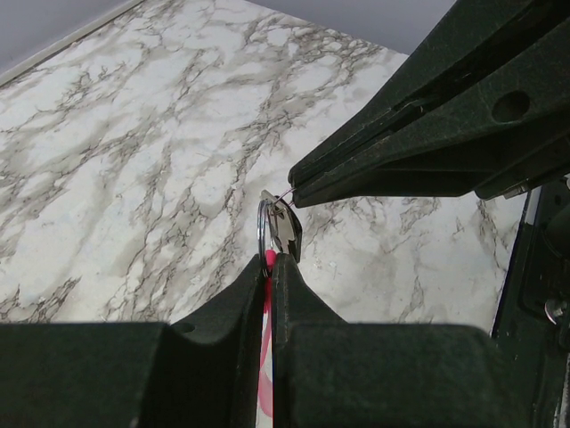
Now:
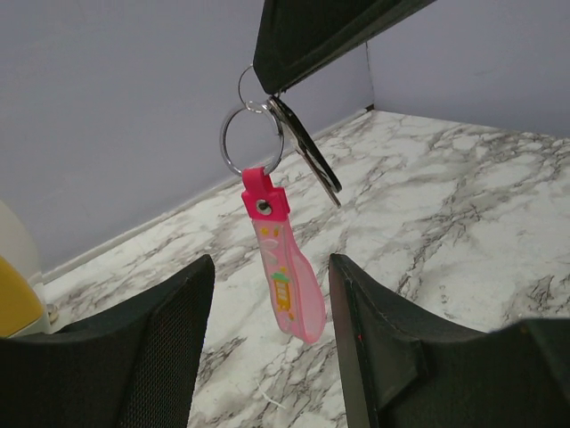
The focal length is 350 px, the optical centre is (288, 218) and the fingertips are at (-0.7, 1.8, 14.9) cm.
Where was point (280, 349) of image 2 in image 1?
[120, 282]
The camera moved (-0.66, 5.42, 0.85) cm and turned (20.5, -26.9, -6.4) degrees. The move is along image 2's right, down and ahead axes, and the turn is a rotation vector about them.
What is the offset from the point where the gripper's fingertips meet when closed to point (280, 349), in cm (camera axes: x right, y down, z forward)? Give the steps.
Match in image 1: (120, 282)
Lens distortion: small
With the camera's turn undone = (120, 282) rotated by (-20.5, 26.9, 6.4) degrees = (275, 401)
Disparity in y = 401 - 349 = 52 px
Pixels from centre = 401 - 218 = 183 px
Depth = (focal length · move down - pixels from centre · move ahead) / disparity = (350 · 5.42 - 183 · 0.85) / 52 = (1897 - 155.55) / 52 = 1741.45 / 52 = 33.5 cm
Right of the camera = (x - centre x) · depth / focal length = (280 - 288) · 33.5 / 350 = -0.8 cm
Down from the camera = (y - centre y) · depth / focal length = (349 - 218) · 33.5 / 350 = 12.5 cm
Offset = (right, down, depth) - fingertips = (-0.8, 12.5, 33.5) - (-0.7, 1.8, 14.9) = (-0.1, 10.7, 18.6) cm
Would the fingertips close on that exact spot? no
